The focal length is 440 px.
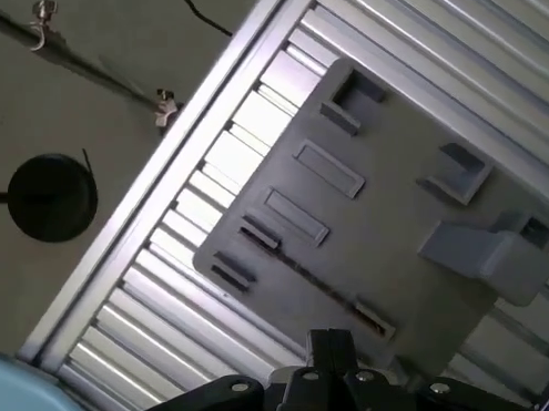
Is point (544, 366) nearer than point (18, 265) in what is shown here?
Yes

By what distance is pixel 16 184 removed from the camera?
1175mm

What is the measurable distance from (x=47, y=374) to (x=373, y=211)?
0.292 metres

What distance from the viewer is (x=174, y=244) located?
363 millimetres

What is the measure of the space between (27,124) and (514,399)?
4.198 feet

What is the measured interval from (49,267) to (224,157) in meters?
1.056

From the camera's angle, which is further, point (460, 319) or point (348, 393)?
point (460, 319)

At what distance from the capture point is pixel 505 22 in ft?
1.122

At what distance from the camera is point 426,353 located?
345 millimetres

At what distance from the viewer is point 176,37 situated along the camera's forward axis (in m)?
1.171

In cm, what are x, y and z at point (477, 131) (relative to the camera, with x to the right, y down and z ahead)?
(16.3, -6.0, 34.5)

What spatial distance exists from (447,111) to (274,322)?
21.9 centimetres

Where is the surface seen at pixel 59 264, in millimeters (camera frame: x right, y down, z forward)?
(-588, 161, 1215)

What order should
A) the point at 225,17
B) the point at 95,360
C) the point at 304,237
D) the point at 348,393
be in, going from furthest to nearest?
the point at 225,17 → the point at 95,360 → the point at 304,237 → the point at 348,393

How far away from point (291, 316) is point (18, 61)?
1210mm

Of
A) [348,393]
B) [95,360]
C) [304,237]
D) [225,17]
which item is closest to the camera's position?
[348,393]

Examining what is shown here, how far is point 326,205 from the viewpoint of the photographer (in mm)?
346

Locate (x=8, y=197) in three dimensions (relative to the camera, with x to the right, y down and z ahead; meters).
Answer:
(-0.626, -0.018, 1.049)

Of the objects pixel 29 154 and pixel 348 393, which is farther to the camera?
pixel 29 154

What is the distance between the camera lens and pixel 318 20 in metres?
0.352

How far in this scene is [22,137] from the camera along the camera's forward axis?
1.211m

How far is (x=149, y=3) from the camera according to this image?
117.6cm

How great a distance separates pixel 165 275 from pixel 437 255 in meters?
0.214
